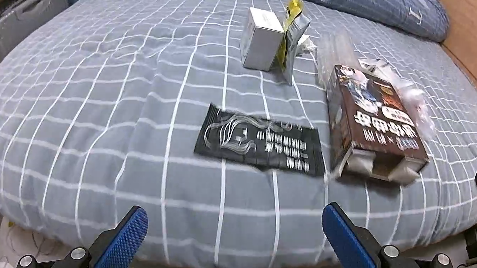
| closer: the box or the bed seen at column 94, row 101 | the box |
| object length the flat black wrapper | 120mm |
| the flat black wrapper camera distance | 199mm |
